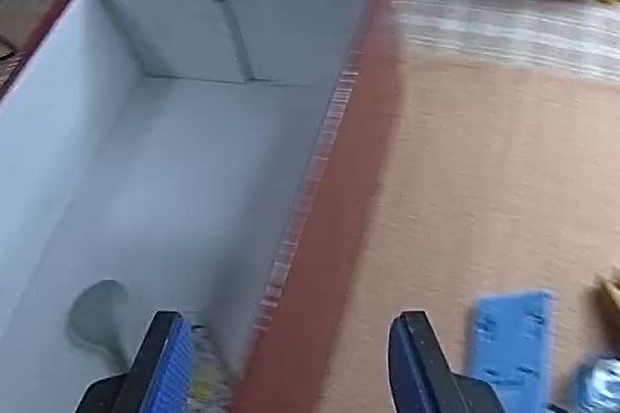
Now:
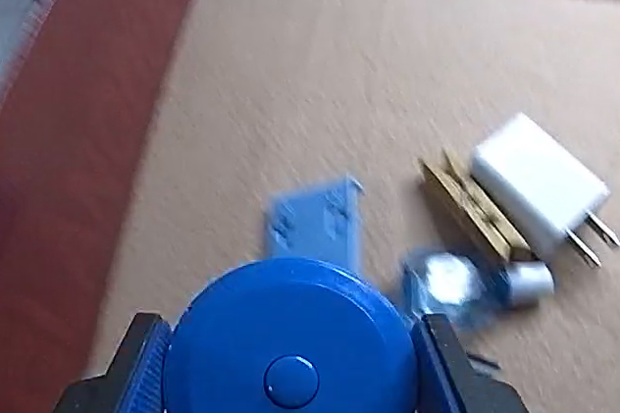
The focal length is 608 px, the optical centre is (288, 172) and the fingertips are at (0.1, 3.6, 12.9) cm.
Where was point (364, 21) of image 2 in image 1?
[552, 138]
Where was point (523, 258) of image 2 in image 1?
out of view
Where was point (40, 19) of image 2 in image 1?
[327, 150]
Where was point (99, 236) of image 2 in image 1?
[333, 319]
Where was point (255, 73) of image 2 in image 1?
[461, 180]
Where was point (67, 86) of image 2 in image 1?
[336, 204]
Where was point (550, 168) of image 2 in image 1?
out of view
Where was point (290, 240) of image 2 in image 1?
[492, 335]
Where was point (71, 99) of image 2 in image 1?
[337, 214]
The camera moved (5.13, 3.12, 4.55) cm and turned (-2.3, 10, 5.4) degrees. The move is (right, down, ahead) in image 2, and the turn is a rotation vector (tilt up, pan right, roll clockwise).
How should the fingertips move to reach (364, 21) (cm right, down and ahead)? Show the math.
Same point in image 1: (552, 138)
Lens distortion: noticeable, but triangulation still works here
Corrected for the turn = (552, 138) rotated by (2.3, -10, -5.4) degrees = (429, 97)
Shift in y = 97 - 21 = 76 px
Pixels from centre = 97 - 172 = -75 px
Depth = (focal length * move down - pixels from centre * move ahead) / shift = (608 * 3.12 - (-75) * 4.55) / 76 = (1896.96 - (-341.25)) / 76 = 2238.21 / 76 = 29.5 cm
Right of the camera: about 3.8 cm
Down from the camera: about -7.6 cm
From the fingertips = (right, down, depth) - fingertips = (3.8, -7.6, 29.5) - (0.1, 3.6, 12.9) = (3.7, -11.2, 16.6) cm
Between the fingers? no
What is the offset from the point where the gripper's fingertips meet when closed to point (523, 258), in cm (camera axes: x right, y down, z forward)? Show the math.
Same point in image 1: out of view, so can't triangulate
Depth: about 20.2 cm
Right of the camera: about 8.3 cm
Down from the camera: about 3.0 cm
From the fingertips = (right, down, depth) - fingertips = (8.3, 3.0, 20.2) - (0.1, 3.6, 12.9) = (8.2, -0.6, 7.3) cm
Between the fingers? no
